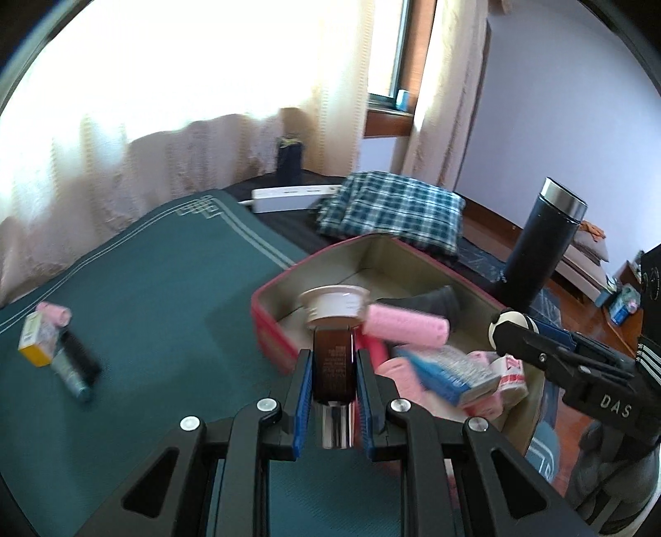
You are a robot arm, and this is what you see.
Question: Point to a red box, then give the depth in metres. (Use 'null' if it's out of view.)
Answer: x=271, y=326, 0.177 metres

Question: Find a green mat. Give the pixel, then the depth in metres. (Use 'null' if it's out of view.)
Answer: x=157, y=298, 0.253 metres

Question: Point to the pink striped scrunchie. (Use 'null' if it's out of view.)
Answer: null

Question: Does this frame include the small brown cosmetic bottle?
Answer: Yes.

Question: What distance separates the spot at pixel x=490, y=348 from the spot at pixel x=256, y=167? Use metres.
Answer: 0.567 metres.

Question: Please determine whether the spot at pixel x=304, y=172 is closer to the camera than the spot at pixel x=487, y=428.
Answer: No.

